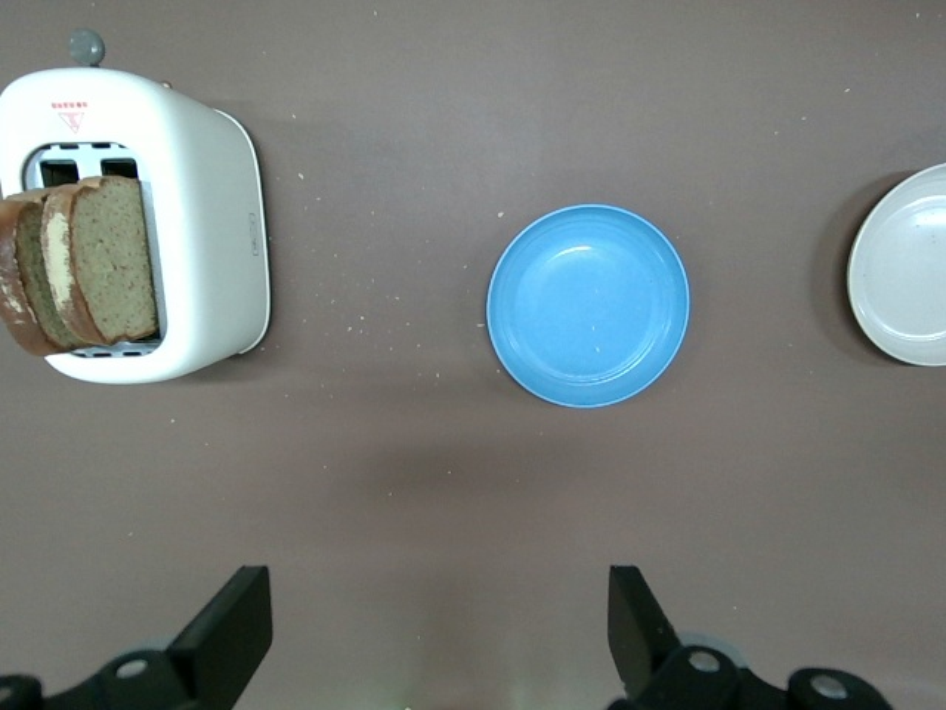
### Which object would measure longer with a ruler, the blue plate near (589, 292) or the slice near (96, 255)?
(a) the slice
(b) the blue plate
b

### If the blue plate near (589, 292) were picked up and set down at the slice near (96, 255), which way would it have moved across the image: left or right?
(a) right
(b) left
b

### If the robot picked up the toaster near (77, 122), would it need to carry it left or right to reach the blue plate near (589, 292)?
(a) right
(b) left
a

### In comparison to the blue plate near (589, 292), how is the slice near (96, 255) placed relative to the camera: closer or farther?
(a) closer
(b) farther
a

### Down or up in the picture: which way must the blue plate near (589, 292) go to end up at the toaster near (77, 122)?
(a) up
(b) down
a

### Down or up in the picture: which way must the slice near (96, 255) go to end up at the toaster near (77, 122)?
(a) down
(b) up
b

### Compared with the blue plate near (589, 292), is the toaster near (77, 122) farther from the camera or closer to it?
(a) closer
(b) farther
a

